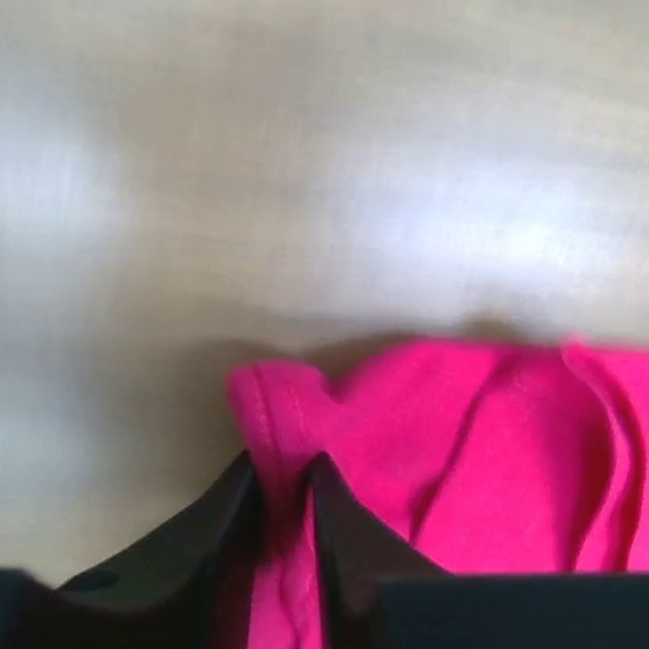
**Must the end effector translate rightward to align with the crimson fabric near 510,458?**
Yes.

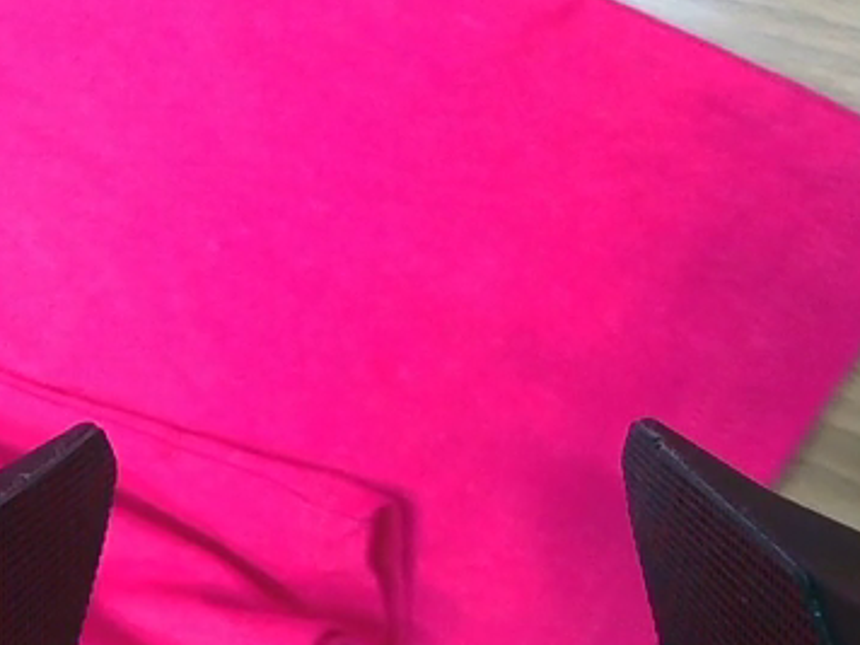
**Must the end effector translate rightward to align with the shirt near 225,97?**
No.

